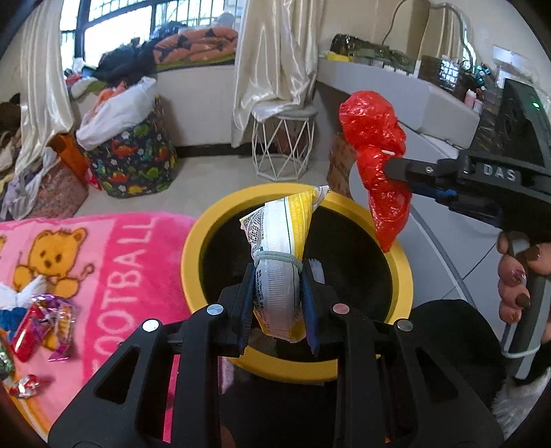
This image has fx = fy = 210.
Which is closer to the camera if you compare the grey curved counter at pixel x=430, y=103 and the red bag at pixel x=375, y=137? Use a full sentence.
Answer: Between the grey curved counter at pixel x=430, y=103 and the red bag at pixel x=375, y=137, the one that comes first in depth is the red bag.
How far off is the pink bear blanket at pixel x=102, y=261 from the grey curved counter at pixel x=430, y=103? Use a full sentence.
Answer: The actual distance between the grey curved counter at pixel x=430, y=103 and the pink bear blanket at pixel x=102, y=261 is close to 72.8 centimeters.
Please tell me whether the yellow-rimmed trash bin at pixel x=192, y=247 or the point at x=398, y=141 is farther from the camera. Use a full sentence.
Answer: Ranking the yellow-rimmed trash bin at pixel x=192, y=247 and the point at x=398, y=141 by depth, the farther comes out as the yellow-rimmed trash bin at pixel x=192, y=247.
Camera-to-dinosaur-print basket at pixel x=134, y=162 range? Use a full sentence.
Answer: The distance from the camera to the dinosaur-print basket at pixel x=134, y=162 comes out to 87.6 centimeters.
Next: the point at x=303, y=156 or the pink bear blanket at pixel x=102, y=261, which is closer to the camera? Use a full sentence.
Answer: Checking the point at x=303, y=156 against the pink bear blanket at pixel x=102, y=261, the one with less depth is the pink bear blanket at pixel x=102, y=261.
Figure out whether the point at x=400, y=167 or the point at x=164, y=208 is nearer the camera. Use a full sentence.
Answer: When the point at x=164, y=208 and the point at x=400, y=167 are compared by distance to the camera, the closer is the point at x=400, y=167.
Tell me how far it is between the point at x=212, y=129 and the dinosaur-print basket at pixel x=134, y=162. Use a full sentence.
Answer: The direct distance between the point at x=212, y=129 and the dinosaur-print basket at pixel x=134, y=162 works out to 58.7 centimeters.
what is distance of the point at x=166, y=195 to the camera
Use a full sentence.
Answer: As far as I can tell, the point at x=166, y=195 is 109.3 centimeters from the camera.
